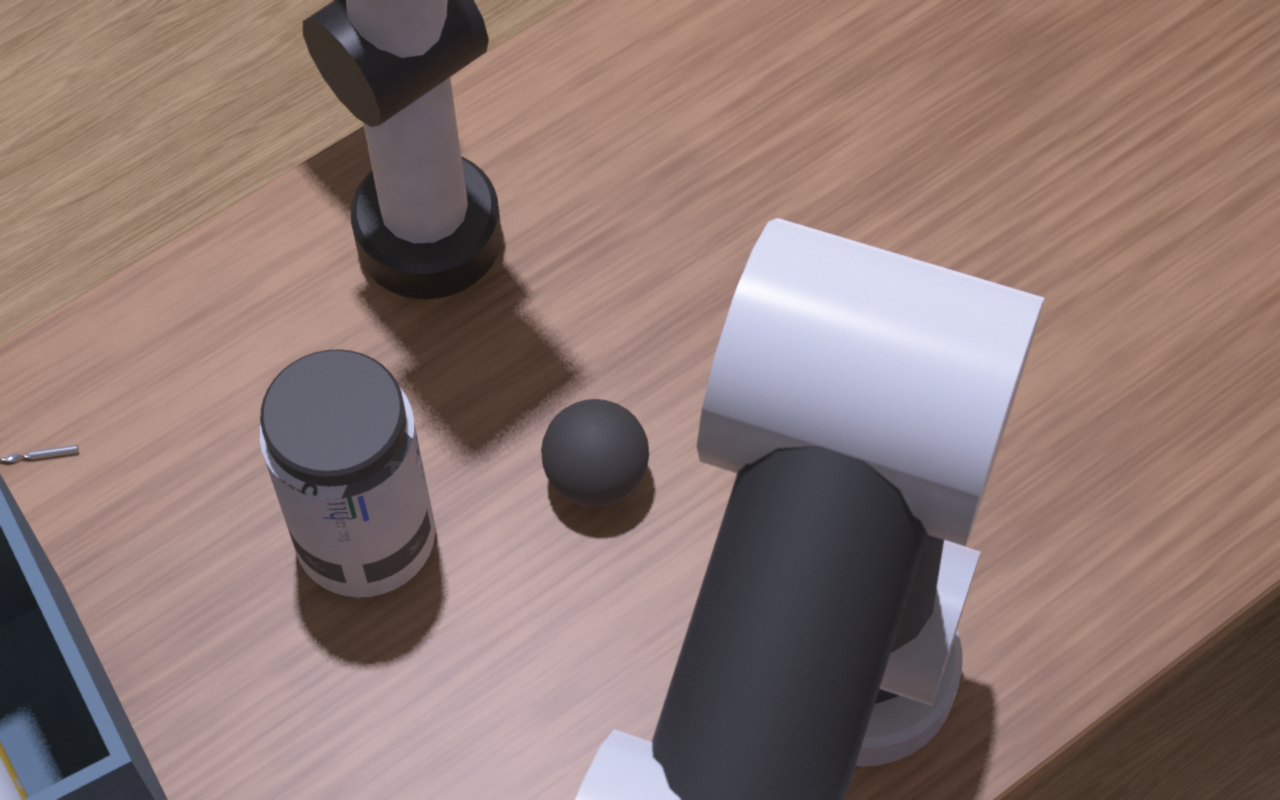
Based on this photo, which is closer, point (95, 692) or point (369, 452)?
point (95, 692)

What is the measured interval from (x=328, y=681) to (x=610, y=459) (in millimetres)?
183

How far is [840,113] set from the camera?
1342mm

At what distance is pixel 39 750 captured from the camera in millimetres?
1157

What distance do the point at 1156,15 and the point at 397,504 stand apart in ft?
1.867

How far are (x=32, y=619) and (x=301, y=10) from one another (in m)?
1.196

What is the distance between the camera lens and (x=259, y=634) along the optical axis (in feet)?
3.901

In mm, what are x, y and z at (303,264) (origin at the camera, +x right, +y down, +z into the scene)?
(-189, -76, 1296)

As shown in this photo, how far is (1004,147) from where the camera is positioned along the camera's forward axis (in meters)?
1.329

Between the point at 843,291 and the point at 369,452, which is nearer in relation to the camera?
the point at 843,291

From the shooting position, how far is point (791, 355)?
64.4cm

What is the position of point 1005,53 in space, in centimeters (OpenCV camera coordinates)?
(21.6, -20.5, 136.1)

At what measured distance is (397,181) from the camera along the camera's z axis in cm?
121.0

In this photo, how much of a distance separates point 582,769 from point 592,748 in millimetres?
12

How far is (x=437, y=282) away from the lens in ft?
4.150

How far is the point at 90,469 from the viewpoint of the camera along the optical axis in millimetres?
1235

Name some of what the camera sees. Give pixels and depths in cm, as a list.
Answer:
- ball [595,452]: 117.7 cm

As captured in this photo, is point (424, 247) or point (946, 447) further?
point (424, 247)
